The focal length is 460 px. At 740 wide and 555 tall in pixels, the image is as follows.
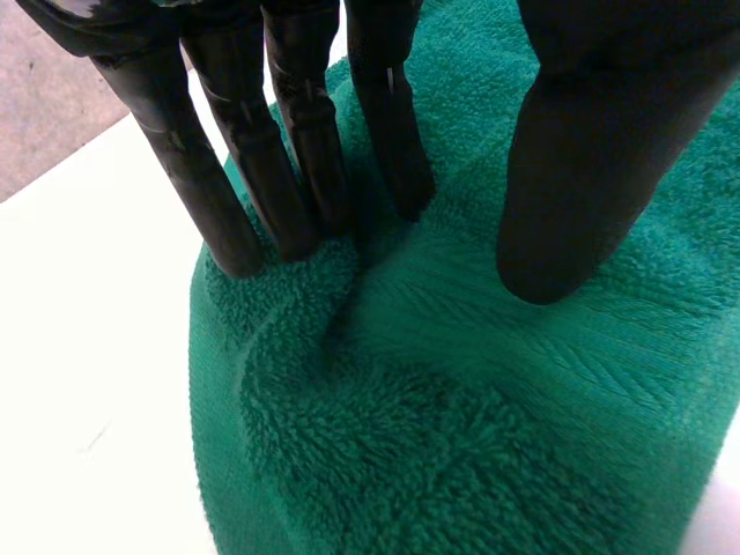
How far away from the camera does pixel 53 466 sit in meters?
0.15

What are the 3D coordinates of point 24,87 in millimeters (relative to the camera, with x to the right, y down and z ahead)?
(-420, -236, 547)

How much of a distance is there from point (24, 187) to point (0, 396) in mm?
473

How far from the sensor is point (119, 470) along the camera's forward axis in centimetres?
14.4

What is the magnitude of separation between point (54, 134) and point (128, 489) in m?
0.61

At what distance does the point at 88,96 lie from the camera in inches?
23.08

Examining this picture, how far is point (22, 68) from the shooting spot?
1.772ft

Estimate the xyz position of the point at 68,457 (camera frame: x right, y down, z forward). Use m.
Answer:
(-0.104, 0.061, 0.155)

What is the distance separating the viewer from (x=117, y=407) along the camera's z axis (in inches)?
6.44

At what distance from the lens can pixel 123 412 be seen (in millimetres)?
161

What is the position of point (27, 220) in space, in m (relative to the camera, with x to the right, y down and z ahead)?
(-0.324, -0.058, 0.423)

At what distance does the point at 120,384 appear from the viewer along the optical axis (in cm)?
17.3

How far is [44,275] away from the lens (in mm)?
290

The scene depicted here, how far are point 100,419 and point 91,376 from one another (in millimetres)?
29

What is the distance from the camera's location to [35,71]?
1.796 feet
